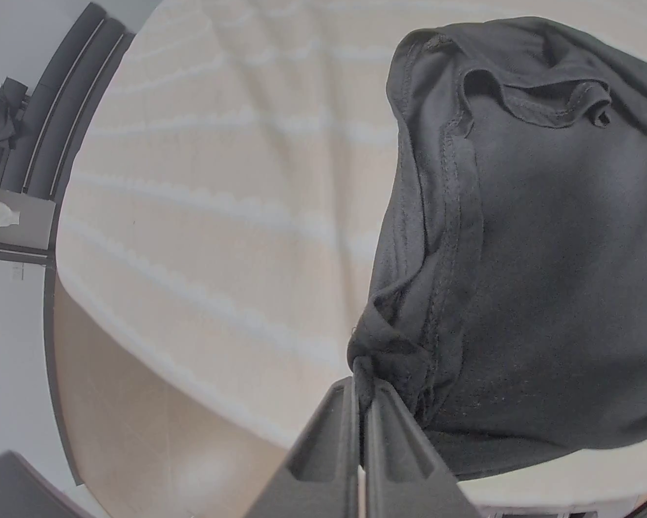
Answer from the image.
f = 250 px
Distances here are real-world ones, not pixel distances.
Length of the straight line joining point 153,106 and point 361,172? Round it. Straight line: 12 in.
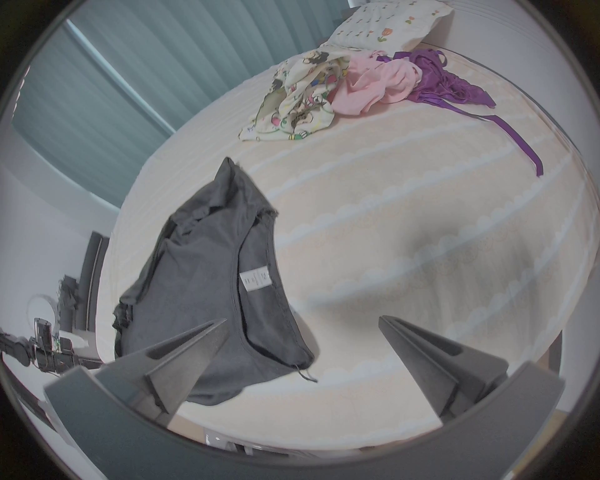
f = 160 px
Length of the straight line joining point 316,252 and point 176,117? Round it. Straight line: 70 in.
